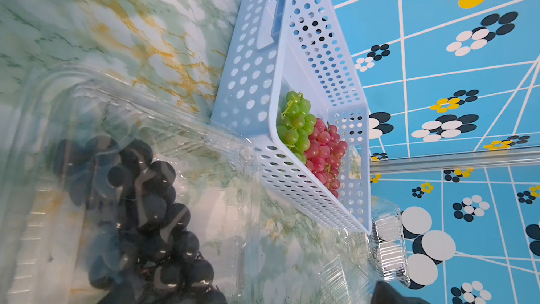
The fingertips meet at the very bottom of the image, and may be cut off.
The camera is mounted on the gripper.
Is the tool tip left of the basket seen at x=276, y=68? (yes/no)

Yes.

is the container seen at x=60, y=241 left of the jaws
(yes/no)

Yes.

10 cm forward along the gripper axis — would that still leave it short of the container seen at x=60, y=241? (yes/no)

No.

State the up/down offset of the basket seen at x=276, y=68 from the gripper's pointing line in the tool frame. In cm, please. Leave out the unit. Count down as positive.

-5.9

How far ahead, along the approach direction, is the basket seen at x=276, y=68 from the gripper fingers? In cm, please. Leave out the unit.

13.7

